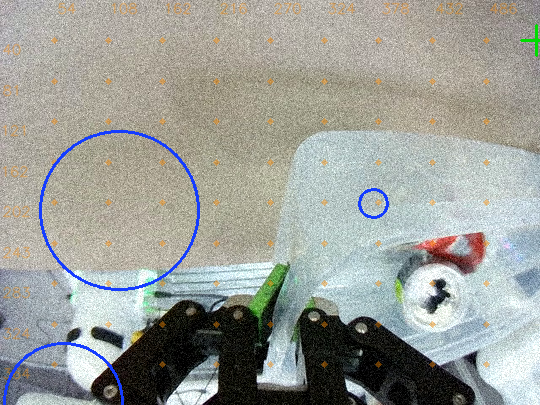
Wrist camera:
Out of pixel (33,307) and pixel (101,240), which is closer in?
Pixel (101,240).
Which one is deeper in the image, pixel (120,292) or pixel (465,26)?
Pixel (120,292).
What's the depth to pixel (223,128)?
Approximately 29 cm.
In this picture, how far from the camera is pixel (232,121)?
Approximately 29 cm.
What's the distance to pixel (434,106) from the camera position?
Approximately 31 cm.
